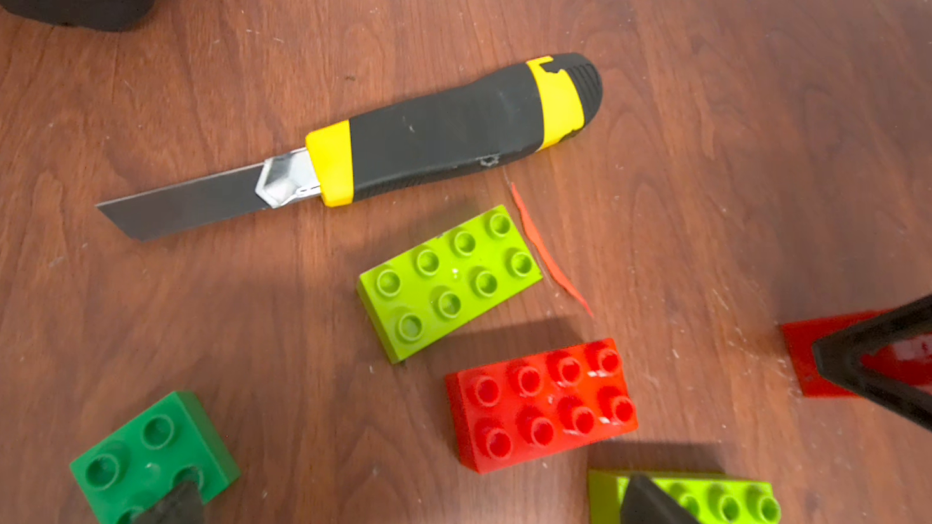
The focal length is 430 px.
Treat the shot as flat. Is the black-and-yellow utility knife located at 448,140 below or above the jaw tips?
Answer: above
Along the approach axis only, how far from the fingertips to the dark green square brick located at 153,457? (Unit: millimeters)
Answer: about 23mm
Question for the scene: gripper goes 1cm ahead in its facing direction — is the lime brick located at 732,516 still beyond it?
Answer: yes
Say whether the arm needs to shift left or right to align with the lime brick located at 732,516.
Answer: right
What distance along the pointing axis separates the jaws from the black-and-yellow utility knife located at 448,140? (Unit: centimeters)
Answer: about 11.3cm
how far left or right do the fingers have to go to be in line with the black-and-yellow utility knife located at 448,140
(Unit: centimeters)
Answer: right 1.3cm
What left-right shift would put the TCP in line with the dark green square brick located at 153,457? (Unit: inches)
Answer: left 3.0in
